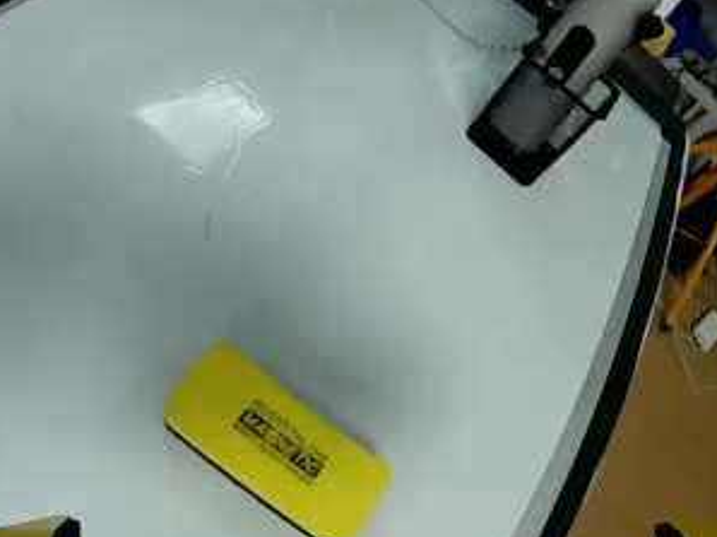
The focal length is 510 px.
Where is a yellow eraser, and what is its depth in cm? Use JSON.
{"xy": [299, 465], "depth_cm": 22.8}
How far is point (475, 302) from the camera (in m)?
0.335
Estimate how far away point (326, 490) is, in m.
0.227
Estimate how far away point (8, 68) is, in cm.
28.3
